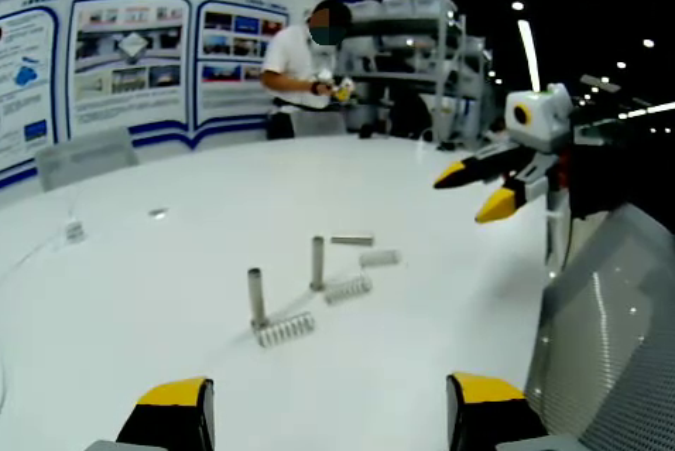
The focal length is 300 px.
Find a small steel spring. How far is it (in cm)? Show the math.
Location: (355, 287)
Opposite edges: (325, 295), (370, 281)
Size in pixels = sqrt((370 - 325)**2 + (295 - 281)**2) = 47 px
Real size ~ 5.2 cm
Depth = focal length * real size / size in pixels = 300 * 5.2 / 47 = 33.2 cm
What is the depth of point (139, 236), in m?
0.407
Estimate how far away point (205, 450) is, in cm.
6.8
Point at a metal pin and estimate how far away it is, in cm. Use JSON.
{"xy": [318, 284], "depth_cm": 31.3}
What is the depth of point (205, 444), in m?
0.071
